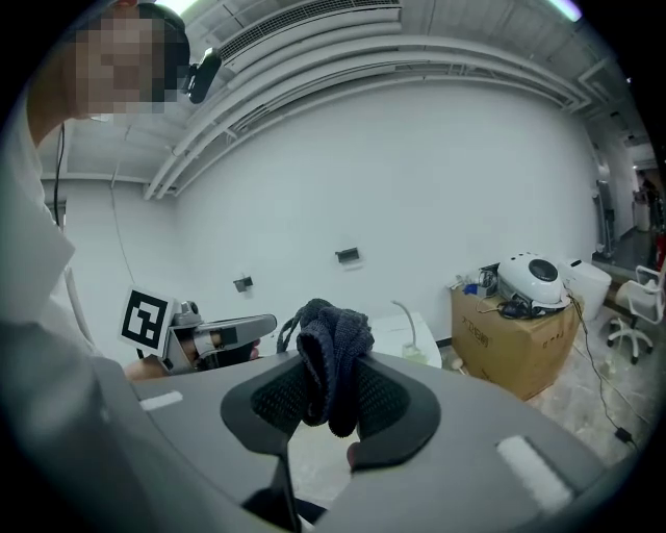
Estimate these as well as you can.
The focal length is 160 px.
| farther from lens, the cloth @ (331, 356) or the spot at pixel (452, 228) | The spot at pixel (452, 228). |
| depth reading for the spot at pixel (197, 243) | 66.5 inches. |
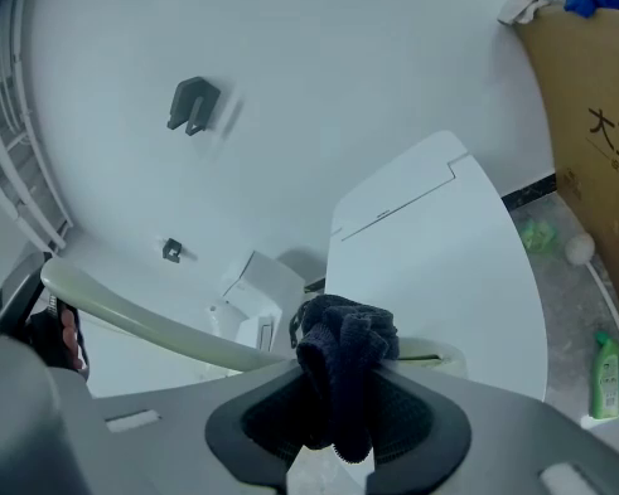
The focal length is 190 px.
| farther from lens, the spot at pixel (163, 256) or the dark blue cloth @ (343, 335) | The spot at pixel (163, 256). |
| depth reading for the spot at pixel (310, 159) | 25.7 inches. |
